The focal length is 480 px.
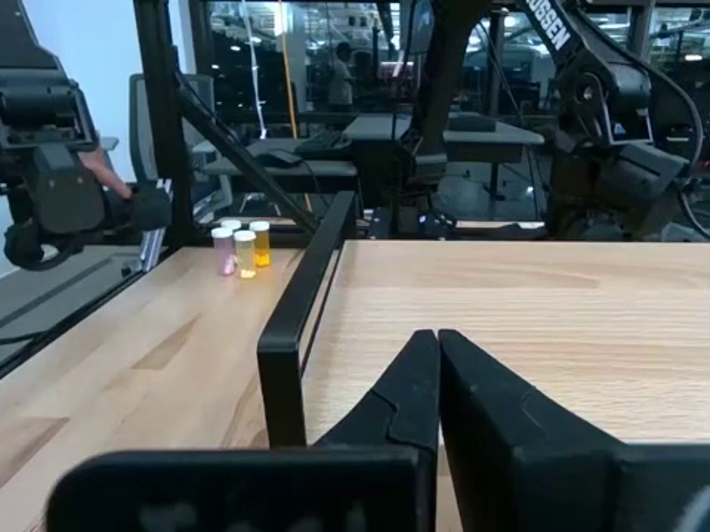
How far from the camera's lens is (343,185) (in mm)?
1112

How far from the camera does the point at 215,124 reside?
725mm

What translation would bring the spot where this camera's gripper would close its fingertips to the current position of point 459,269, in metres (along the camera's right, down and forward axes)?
(0.038, -0.016, 0.156)

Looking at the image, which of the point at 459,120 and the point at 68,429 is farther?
the point at 459,120

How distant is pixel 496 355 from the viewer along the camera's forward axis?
0.18m

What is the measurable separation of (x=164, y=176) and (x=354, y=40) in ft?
10.63

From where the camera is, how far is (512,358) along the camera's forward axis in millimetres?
181

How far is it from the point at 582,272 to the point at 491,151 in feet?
2.85

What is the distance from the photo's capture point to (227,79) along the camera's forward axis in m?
3.53

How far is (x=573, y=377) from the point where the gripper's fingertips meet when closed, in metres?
0.09

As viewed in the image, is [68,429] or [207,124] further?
[207,124]

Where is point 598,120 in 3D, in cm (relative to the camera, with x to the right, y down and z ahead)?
(25.1, -15.0, 47.0)

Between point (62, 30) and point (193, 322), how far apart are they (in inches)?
119.08

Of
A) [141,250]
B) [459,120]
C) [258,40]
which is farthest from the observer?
[258,40]

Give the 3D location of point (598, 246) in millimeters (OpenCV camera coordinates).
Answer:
(159, -13, 299)

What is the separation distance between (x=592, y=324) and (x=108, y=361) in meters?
0.43

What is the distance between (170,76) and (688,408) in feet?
2.40

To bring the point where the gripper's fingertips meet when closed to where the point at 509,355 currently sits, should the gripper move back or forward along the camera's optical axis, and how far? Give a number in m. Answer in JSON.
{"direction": "forward", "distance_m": 0.075}

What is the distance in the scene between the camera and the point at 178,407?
39.8 cm

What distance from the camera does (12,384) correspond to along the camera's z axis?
0.43 metres

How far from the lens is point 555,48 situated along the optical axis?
500 mm

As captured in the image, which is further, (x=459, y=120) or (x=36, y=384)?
(x=459, y=120)

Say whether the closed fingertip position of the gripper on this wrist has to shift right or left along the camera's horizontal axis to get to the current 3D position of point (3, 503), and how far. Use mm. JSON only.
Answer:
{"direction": "left", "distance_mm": 236}

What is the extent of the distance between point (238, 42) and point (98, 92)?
1.01m

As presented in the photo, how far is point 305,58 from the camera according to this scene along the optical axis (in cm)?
357.6

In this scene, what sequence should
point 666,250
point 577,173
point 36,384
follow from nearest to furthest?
1. point 666,250
2. point 36,384
3. point 577,173

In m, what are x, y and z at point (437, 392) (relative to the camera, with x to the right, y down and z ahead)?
(0.013, 0.019, 0.073)
